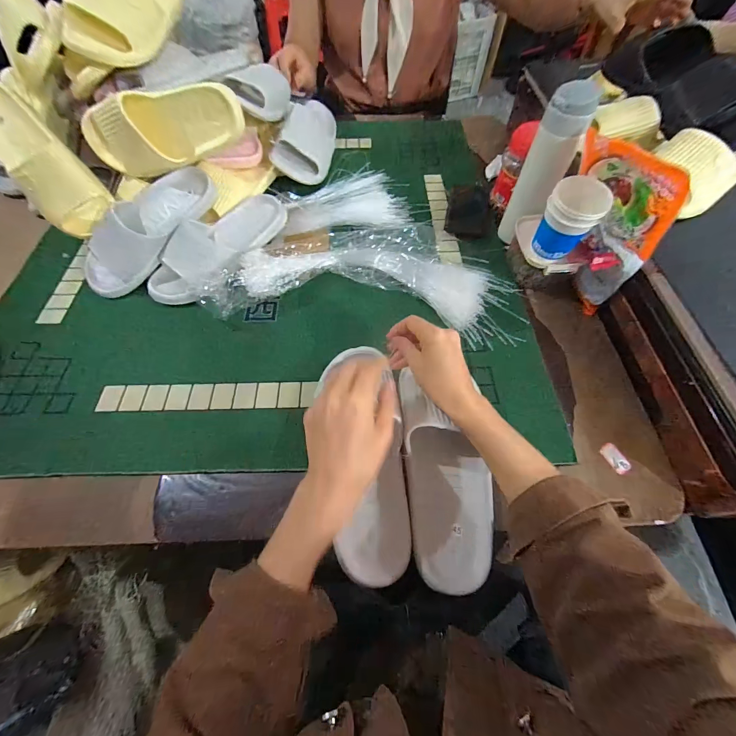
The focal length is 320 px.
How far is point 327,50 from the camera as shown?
0.86 metres

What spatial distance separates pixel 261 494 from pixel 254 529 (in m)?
0.04

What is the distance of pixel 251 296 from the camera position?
50.2 cm

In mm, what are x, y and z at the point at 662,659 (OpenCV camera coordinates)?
(192, 189, 211)

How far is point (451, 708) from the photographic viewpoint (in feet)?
0.84

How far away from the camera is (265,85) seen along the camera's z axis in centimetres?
62.9

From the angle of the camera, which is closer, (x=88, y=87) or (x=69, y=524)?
(x=69, y=524)

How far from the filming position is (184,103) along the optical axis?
0.50 meters

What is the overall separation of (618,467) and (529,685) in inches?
10.37

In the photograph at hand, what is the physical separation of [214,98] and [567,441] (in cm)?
70.8

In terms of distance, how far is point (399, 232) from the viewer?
0.52m

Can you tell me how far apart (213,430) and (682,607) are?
0.48 meters

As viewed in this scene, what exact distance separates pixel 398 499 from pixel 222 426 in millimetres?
250

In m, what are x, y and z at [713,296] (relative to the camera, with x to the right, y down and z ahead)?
(1.129, -0.234, 1.058)

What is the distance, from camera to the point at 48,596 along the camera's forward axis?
1.623 feet

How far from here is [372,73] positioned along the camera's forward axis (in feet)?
2.80

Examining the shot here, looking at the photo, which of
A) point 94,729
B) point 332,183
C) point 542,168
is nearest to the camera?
point 94,729

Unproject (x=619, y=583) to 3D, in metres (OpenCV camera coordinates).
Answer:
(0.182, 0.156, 0.235)

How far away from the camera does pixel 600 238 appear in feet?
1.64

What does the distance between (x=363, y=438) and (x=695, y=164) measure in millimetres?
633

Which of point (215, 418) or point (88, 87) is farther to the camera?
point (88, 87)

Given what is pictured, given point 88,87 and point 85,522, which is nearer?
point 85,522

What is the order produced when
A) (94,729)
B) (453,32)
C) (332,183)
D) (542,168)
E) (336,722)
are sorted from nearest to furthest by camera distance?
1. (336,722)
2. (94,729)
3. (542,168)
4. (332,183)
5. (453,32)
